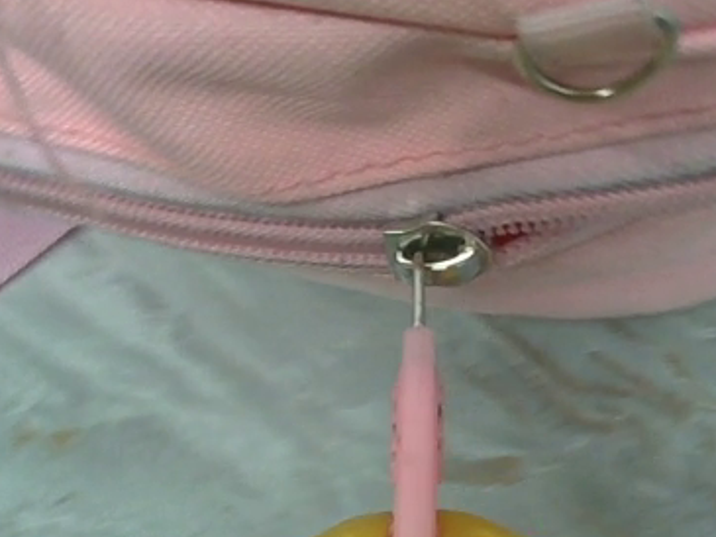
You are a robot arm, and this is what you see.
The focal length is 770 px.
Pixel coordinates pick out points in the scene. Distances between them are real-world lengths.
Q: Compute the norm of the vector from point [187, 279] to point [61, 300]. No need to be exact.
A: Around 26 millimeters.
Q: What is the true 3D distance from point [485, 377] to point [201, 428]? No need to be exact.
A: roughly 57 millimeters
Q: please estimate depth for point [542, 408]
No need to be exact.
A: I'd say 150 millimeters.
Q: Depth comparison between point [187, 279] and point [591, 483]: which is farther?
A: I think point [187, 279].
Q: Range to point [81, 436]? No need to be exact.
A: Close to 151 millimeters.
Q: What depth does the camera see point [61, 300] at? No need to be exact.
A: The camera is 163 millimeters from point [61, 300].
Q: From the camera, how far is point [485, 377]? No need to be exact.
A: Close to 153 millimeters.
